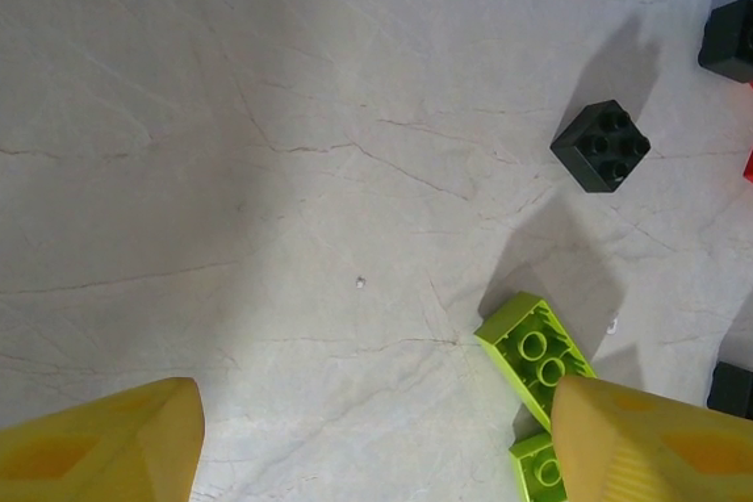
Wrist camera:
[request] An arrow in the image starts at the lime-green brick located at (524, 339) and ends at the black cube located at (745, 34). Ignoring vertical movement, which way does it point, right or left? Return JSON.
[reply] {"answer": "right"}
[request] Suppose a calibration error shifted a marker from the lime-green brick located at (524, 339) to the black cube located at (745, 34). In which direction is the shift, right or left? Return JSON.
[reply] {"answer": "right"}
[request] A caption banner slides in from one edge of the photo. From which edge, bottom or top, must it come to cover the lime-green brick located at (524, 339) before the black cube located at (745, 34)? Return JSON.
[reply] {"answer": "bottom"}
